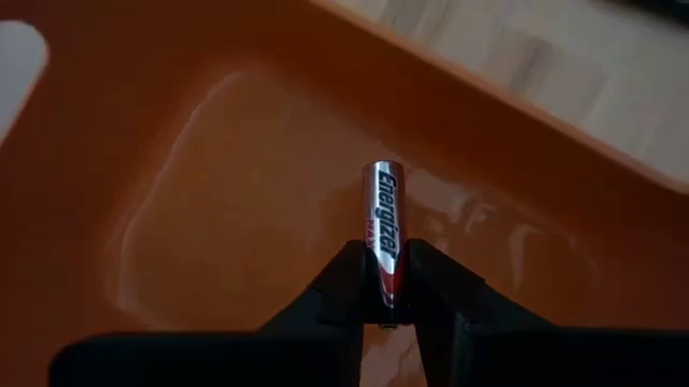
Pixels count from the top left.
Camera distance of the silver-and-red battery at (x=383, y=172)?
Depth: 11 centimeters.
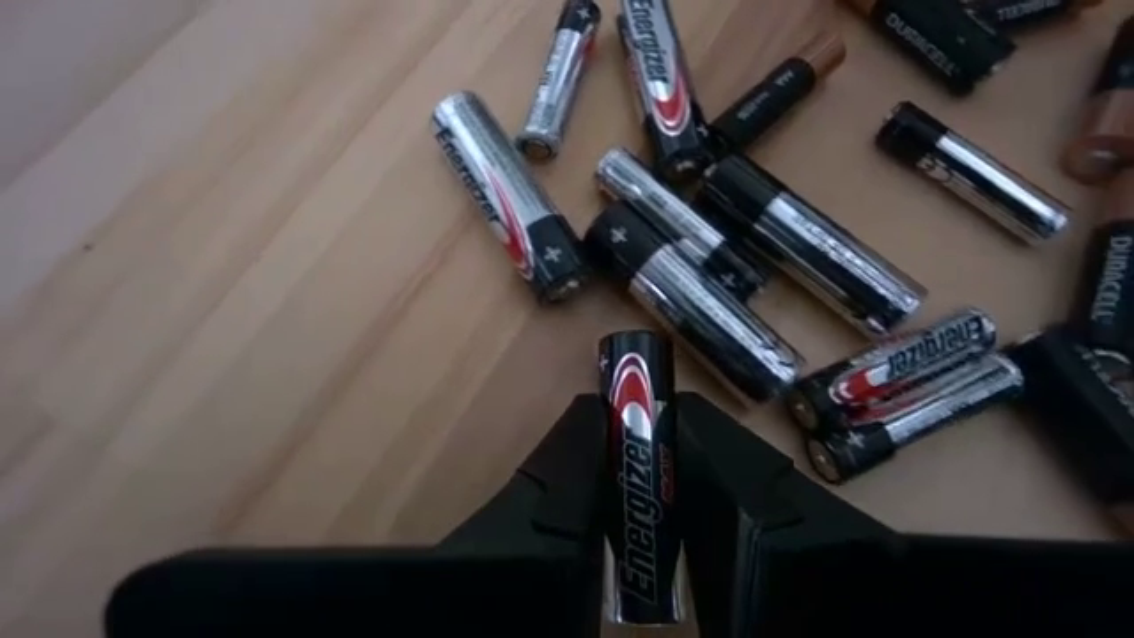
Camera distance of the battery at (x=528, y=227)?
Depth: 11 centimeters.
